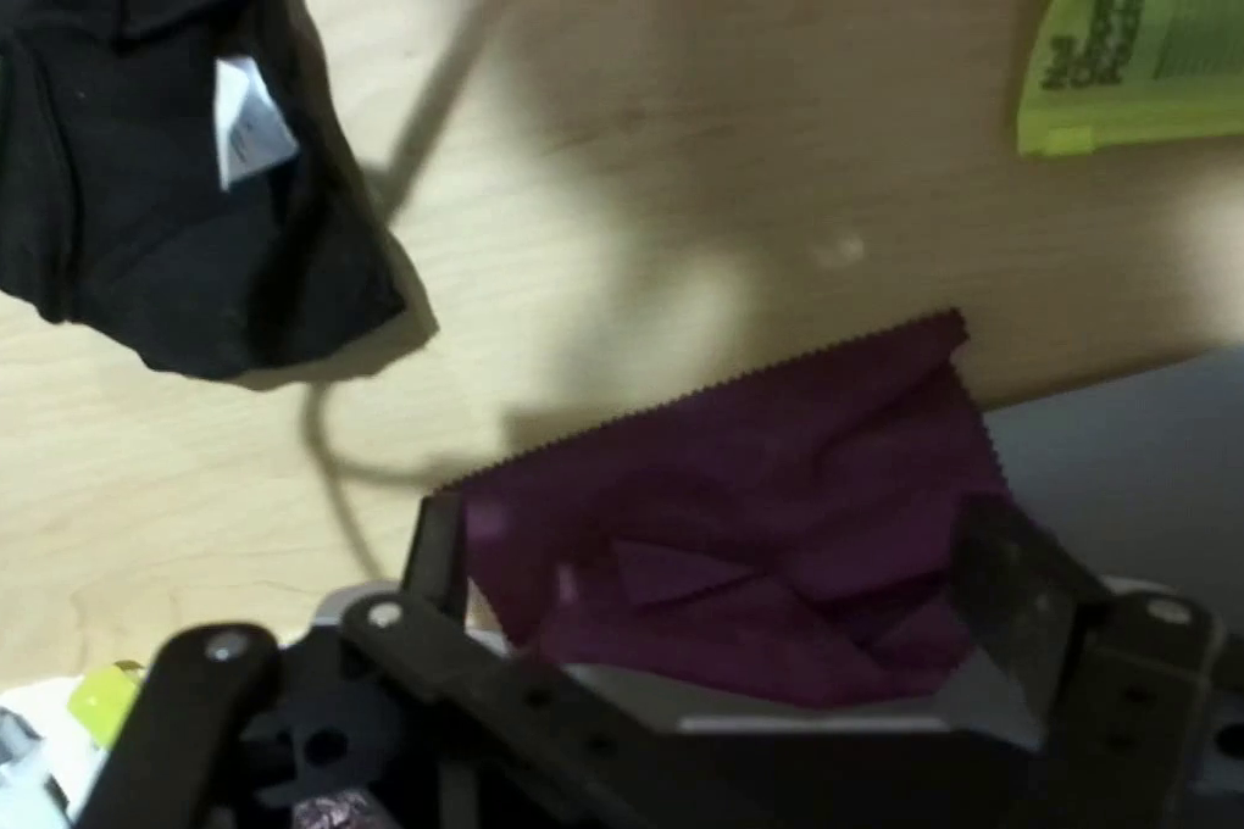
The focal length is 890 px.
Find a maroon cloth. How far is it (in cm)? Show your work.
Position in the image: (711, 544)
Endpoints: (509, 636), (1003, 481)
Size in the image = √((1003 - 509)² + (636 - 481)²) = 518 px
Real size ≈ 16.5 cm
Depth = focal length · real size / size in the image = 890 · 16.5 / 518 = 28.3 cm
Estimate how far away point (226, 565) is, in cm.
32.1
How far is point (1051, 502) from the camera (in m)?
0.269
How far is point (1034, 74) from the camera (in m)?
0.225
